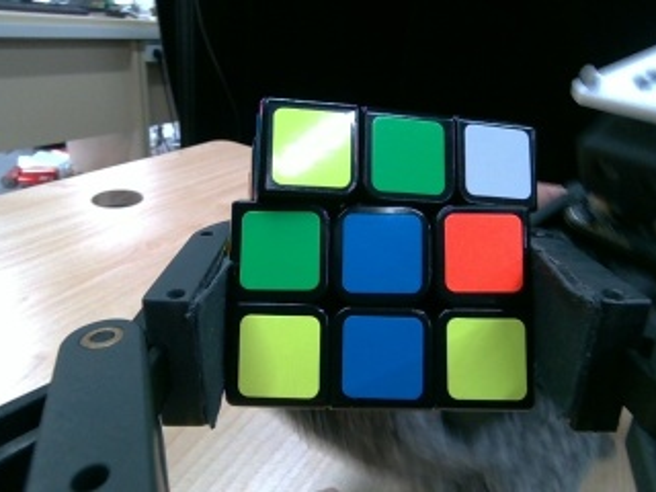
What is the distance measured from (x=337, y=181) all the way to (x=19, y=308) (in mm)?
295

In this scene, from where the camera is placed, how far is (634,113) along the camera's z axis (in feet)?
0.510

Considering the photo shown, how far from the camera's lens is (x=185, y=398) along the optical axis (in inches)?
3.00

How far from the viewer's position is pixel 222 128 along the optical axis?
146.6 centimetres

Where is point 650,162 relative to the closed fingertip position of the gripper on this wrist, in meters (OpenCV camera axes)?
(0.099, -0.034, 0.037)

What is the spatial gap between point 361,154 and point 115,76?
1821 millimetres

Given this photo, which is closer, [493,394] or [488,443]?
[493,394]

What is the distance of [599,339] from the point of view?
0.225ft

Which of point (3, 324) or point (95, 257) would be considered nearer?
point (3, 324)

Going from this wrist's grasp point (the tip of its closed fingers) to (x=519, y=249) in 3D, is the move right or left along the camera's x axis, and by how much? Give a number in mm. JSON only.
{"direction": "right", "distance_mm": 30}

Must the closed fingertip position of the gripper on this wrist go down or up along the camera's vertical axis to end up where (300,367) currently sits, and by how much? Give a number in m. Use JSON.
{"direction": "down", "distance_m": 0.018}

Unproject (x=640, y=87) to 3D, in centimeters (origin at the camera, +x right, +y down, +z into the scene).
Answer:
(11.0, -5.6, 15.6)

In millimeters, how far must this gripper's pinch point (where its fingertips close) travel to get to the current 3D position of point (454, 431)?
78

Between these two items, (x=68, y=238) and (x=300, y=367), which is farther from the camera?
(x=68, y=238)

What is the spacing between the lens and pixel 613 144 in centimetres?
15.8

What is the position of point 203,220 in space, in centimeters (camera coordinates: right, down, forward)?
(-12.1, -2.5, 43.3)

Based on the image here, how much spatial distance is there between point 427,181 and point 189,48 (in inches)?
56.07

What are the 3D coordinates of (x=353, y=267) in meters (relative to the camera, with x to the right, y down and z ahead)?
(0.005, 0.004, 0.090)

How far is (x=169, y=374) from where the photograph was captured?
0.245 ft

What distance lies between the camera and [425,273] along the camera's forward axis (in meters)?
0.090

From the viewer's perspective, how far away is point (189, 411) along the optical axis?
0.252 ft

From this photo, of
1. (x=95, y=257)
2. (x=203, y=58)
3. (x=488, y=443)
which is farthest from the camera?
(x=203, y=58)

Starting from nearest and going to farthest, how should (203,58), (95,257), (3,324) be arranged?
(3,324) < (95,257) < (203,58)

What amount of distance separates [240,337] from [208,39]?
4.740 ft

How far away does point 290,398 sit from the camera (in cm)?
8.7
